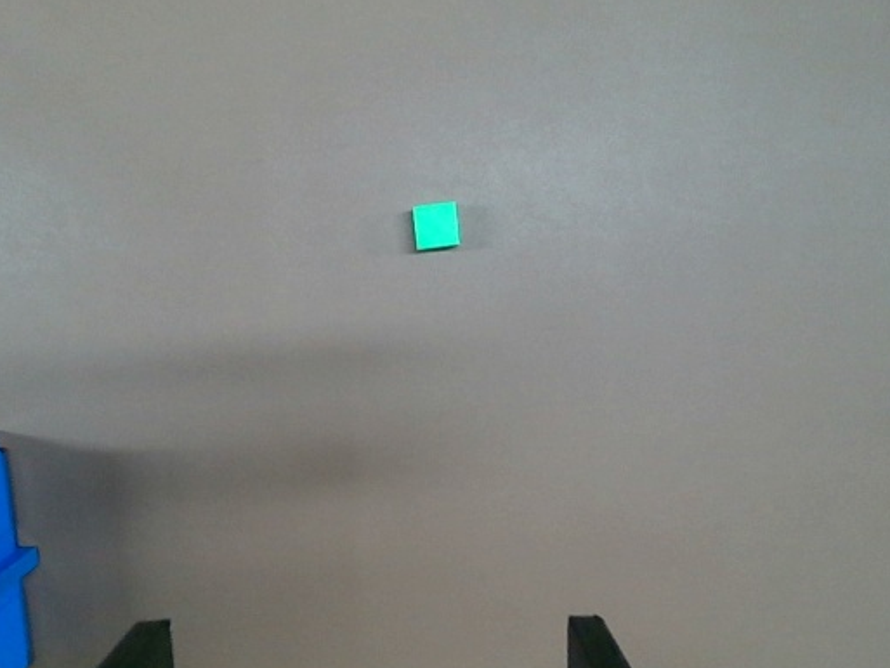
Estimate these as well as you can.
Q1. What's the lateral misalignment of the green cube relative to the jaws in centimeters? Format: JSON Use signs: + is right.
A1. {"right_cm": 3.1}

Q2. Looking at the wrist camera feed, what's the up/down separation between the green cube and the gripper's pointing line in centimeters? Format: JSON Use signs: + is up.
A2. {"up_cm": 14.7}

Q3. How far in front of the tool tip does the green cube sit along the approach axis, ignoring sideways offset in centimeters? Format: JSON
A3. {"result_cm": 40.0}

